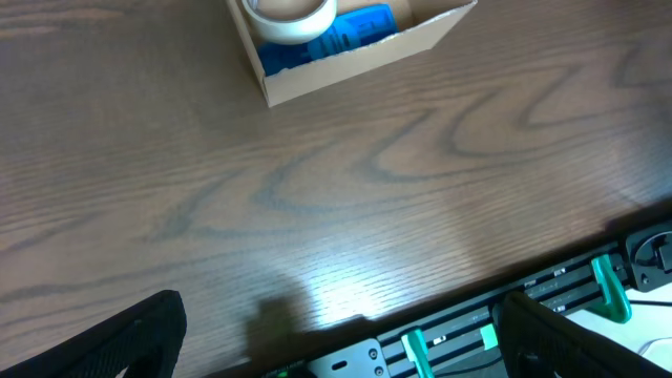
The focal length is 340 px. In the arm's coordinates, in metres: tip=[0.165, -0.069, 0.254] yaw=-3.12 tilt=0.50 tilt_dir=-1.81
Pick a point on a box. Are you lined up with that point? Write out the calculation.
Box: at (421, 25)
Spot straight below the gripper: (299, 228)
Gap right in the image ≈ 0.094 m
Gap up in the image ≈ 0.177 m
Image right, in the arm's axes = (cos(yaw), sin(yaw)) = (cos(-3.12), sin(-3.12)) = (-1.000, -0.022)
Image up, in the arm's axes = (-sin(yaw), cos(yaw)) = (0.022, -1.000)
Move = gap right × image right + gap up × image up = 0.094 × (-1.000, -0.022) + 0.177 × (0.022, -1.000) = (-0.090, -0.179) m
New position = tip + move = (0.165, -0.069) + (-0.090, -0.179) = (0.075, -0.248) m
Length of the move = √((-0.090)² + (-0.179)²) = 0.200 m
Lined up (within 0.02 m)? 0.200 ≥ 0.02, so no
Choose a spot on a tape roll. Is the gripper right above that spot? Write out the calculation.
Tape roll: at (280, 32)
Spot straight below the gripper: (299, 228)
Gap right in the image ≈ -0.022 m
Gap up in the image ≈ 0.183 m
Image right, in the arm's axes = (cos(yaw), sin(yaw)) = (cos(-3.12), sin(-3.12)) = (-1.000, -0.022)
Image up, in the arm's axes = (-sin(yaw), cos(yaw)) = (0.022, -1.000)
Move = gap right × image right + gap up × image up = -0.022 × (-1.000, -0.022) + 0.183 × (0.022, -1.000) = (0.026, -0.183) m
New position = tip + move = (0.165, -0.069) + (0.026, -0.183) = (0.191, -0.252) m
Length of the move = √(0.026² + (-0.183)²) = 0.185 m
Lined up (within 0.02 m)? 0.185 ≥ 0.02, so no
